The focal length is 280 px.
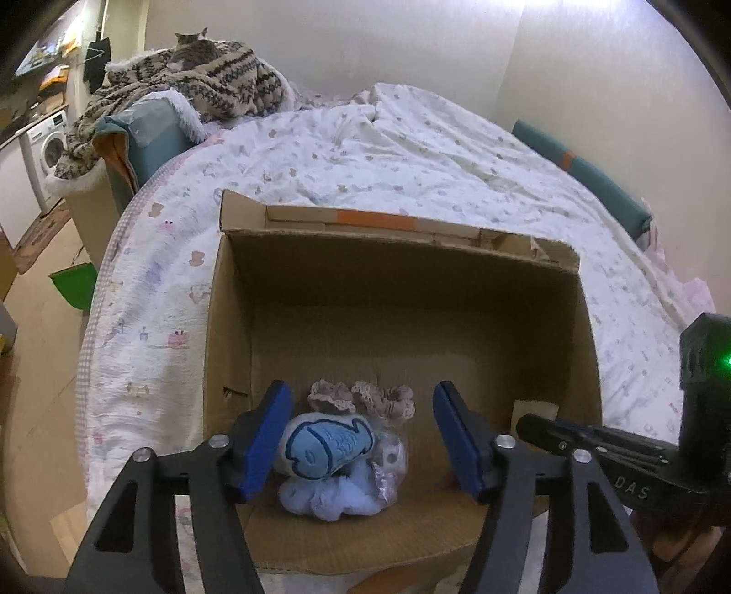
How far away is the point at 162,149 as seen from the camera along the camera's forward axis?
337mm

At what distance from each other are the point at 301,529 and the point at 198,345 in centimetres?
18.6

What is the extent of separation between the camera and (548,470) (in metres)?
0.061

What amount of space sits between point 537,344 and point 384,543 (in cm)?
23.5

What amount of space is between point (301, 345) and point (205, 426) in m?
0.129

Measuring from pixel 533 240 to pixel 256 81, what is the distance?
0.883 meters

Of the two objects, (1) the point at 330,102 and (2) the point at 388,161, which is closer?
(2) the point at 388,161

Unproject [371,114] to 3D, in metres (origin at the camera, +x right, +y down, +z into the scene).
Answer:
(0.034, -0.696, 0.821)

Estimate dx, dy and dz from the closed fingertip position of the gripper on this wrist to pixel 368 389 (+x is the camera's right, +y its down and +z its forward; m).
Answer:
(0.005, 0.019, 0.056)

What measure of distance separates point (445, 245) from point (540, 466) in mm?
134

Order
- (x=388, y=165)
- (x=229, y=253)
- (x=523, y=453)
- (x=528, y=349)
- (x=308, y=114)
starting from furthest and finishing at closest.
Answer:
(x=308, y=114) → (x=388, y=165) → (x=528, y=349) → (x=229, y=253) → (x=523, y=453)

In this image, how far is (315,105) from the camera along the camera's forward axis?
100.1 centimetres

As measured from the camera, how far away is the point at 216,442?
0.072 metres

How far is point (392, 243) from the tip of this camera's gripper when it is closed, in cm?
8.1

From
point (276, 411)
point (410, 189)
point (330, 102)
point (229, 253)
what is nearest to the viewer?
point (276, 411)

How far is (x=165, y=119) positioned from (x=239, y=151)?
18.2 cm

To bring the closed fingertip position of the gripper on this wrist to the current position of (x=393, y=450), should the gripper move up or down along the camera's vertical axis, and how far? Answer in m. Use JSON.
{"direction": "down", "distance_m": 0.061}

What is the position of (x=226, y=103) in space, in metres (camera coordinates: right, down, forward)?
(-0.311, -0.475, 0.459)

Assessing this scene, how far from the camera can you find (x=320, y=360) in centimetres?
22.9

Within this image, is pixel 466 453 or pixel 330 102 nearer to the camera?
pixel 466 453

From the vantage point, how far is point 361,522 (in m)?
0.173

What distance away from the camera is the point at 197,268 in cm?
29.1

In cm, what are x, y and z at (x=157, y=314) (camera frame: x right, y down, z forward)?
(-21.2, 0.3, 23.6)

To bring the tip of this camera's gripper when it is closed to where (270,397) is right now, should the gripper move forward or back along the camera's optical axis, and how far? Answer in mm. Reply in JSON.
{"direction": "back", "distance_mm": 30}

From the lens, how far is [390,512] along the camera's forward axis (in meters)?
0.182

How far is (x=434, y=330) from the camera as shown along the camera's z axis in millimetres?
260

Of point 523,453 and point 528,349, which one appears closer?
point 523,453
